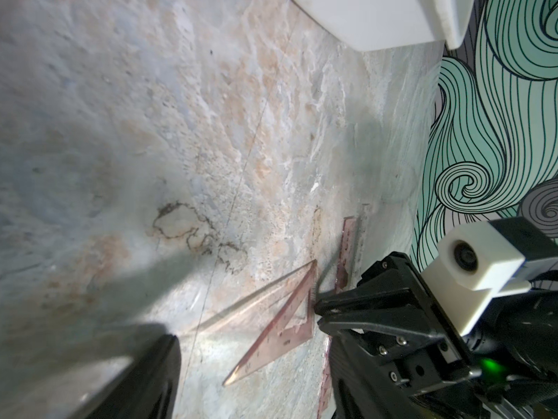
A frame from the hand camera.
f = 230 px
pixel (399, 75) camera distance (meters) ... 0.309
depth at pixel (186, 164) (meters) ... 0.088
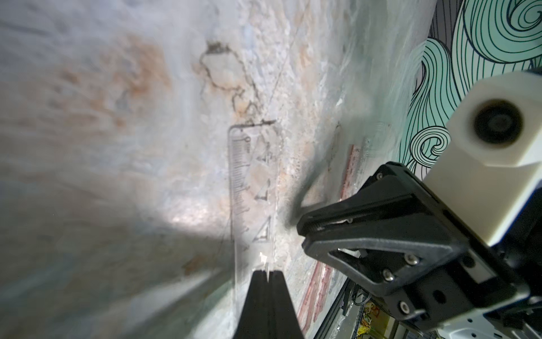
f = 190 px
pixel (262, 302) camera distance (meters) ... 0.073
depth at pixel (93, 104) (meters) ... 0.043
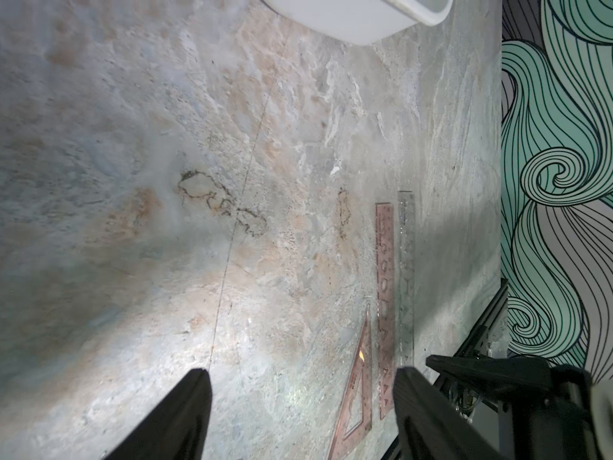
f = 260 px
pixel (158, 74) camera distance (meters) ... 0.123
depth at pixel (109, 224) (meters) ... 0.112
